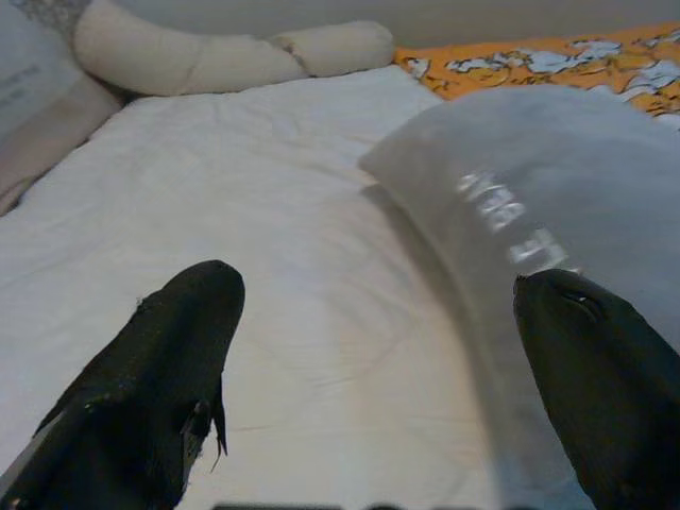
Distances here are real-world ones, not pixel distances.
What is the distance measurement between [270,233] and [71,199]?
324 millimetres

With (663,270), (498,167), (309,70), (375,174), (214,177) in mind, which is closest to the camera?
(663,270)

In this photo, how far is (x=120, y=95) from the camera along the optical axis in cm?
102.4

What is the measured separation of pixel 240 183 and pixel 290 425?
0.397m

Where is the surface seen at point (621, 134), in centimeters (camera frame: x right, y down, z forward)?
(18.3, -8.1, 28.8)

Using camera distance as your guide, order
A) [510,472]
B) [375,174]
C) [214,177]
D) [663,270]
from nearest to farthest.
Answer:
[663,270], [510,472], [375,174], [214,177]

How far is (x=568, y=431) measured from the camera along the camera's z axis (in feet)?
0.262

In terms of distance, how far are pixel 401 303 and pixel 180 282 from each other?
314 mm

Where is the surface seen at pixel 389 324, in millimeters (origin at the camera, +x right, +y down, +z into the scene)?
(37, 57, 366)

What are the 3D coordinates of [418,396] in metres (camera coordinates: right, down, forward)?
(0.052, 0.098, 0.307)

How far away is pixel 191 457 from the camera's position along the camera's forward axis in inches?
2.92

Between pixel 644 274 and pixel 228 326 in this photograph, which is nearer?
pixel 228 326

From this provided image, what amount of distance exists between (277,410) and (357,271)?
16.5cm

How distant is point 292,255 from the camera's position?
456 millimetres

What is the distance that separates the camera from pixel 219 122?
2.712 feet

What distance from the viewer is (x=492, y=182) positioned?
0.979 feet

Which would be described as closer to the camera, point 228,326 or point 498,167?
point 228,326

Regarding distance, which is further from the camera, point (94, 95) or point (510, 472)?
point (94, 95)

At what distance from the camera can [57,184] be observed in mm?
656

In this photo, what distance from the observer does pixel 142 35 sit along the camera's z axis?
95.2cm

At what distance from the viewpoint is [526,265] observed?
0.248 meters

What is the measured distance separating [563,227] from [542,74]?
0.793 metres

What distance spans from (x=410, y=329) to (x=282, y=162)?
392 mm
